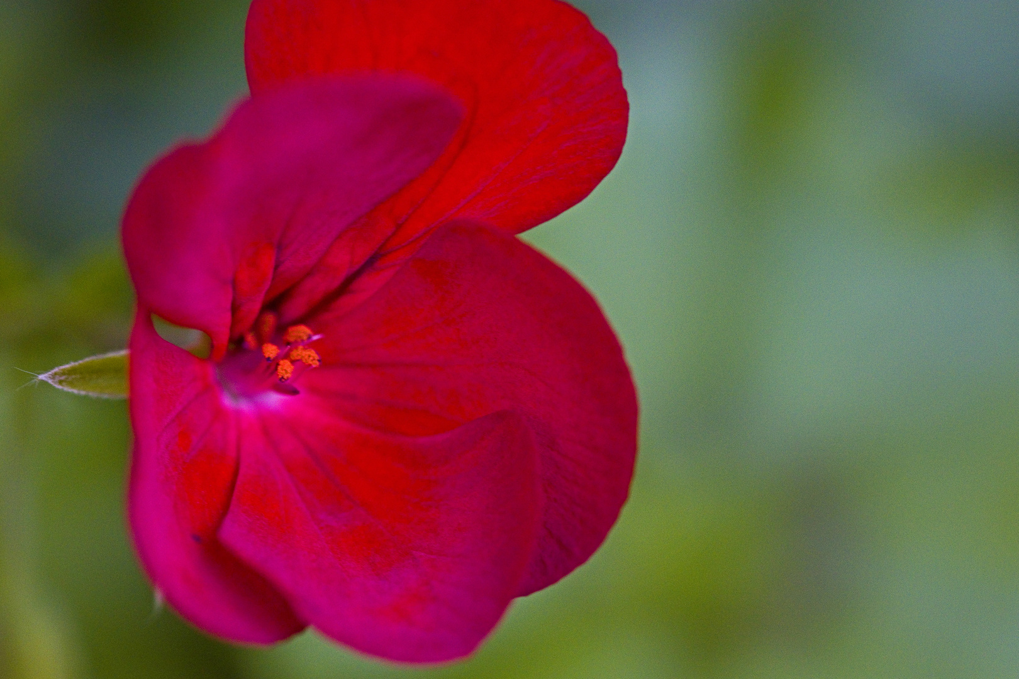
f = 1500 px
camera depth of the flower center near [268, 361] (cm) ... 12.0
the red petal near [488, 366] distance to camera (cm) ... 11.5
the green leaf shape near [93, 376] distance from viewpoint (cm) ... 10.7
